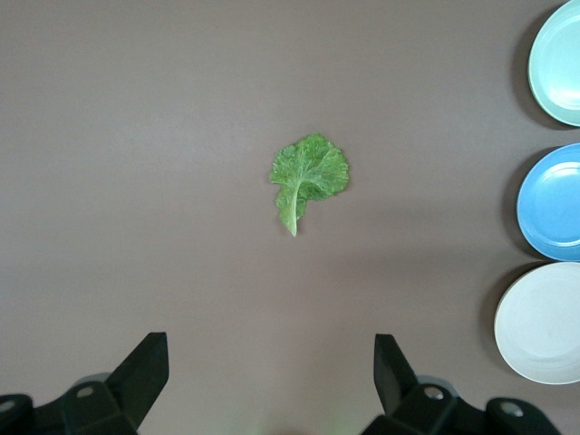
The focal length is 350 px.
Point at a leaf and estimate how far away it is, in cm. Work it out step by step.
Location: (309, 168)
Endpoints: (276, 204), (335, 147)
Span in the image = sqrt((335 - 276)^2 + (204 - 147)^2) = 82 px
Physical span ≈ 14.1 cm
Depth = focal length * physical span / span in the image = 350 * 14.1 / 82 = 60.2 cm
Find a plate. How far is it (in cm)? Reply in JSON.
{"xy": [538, 308], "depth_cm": 61.5}
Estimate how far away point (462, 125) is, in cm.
58.4
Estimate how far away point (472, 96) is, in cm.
57.7
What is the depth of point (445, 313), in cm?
63.7
